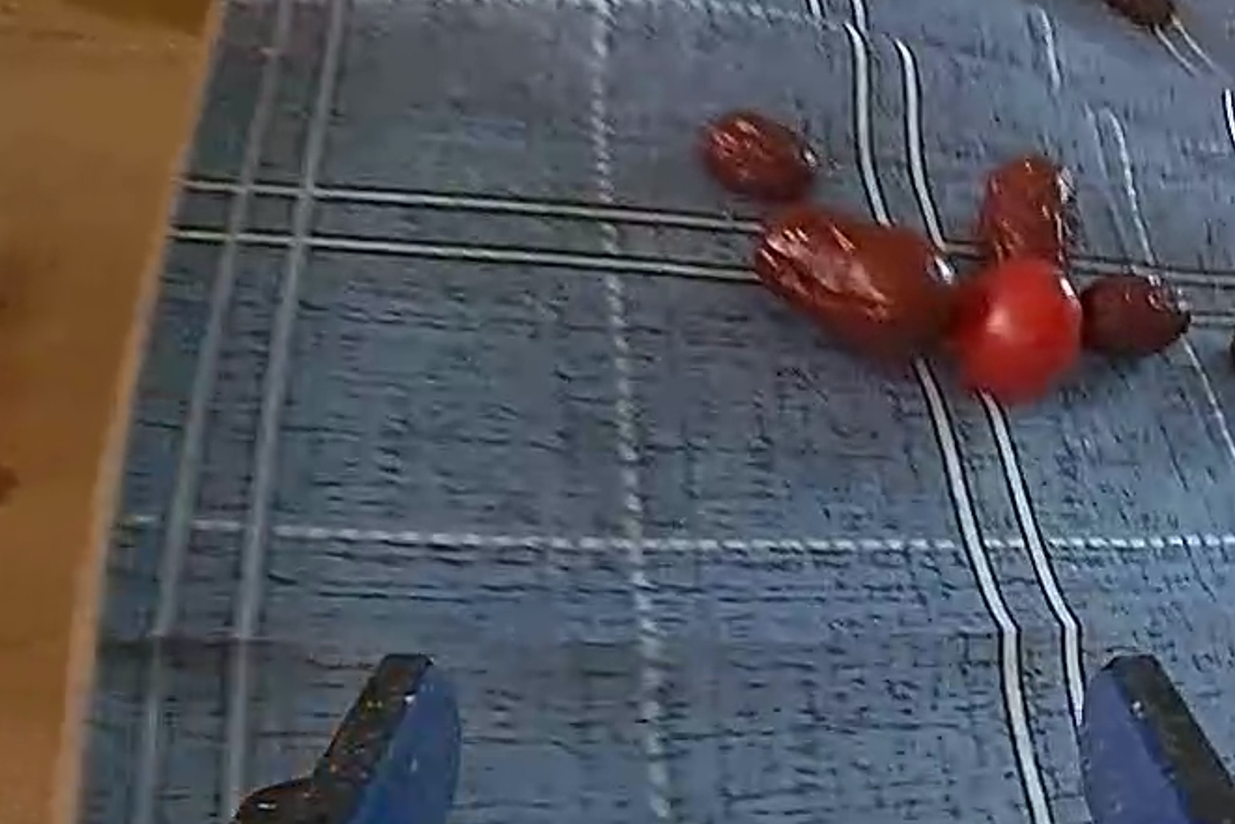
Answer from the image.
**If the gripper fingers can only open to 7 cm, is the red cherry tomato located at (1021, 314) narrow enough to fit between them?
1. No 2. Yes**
2

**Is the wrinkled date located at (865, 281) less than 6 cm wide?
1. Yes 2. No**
1

